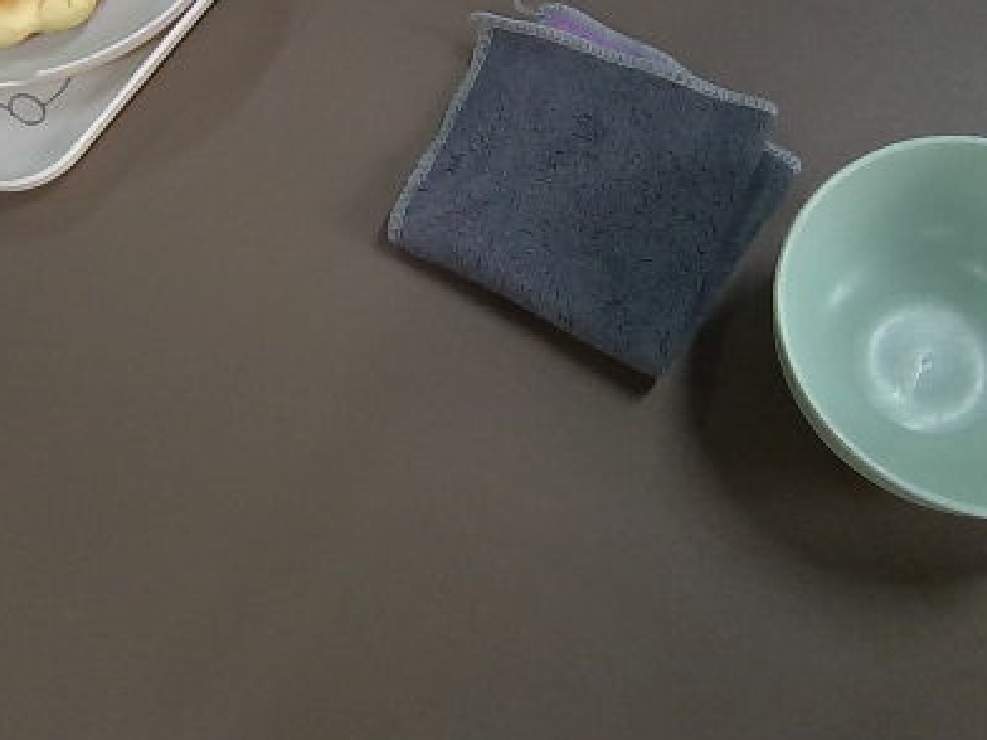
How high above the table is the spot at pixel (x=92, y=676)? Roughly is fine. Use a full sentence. Relative to the table, the height of the spot at pixel (x=92, y=676) is 0 millimetres.
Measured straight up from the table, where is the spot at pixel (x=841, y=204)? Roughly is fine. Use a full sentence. Relative to the table, the height of the spot at pixel (x=841, y=204) is 48 millimetres.
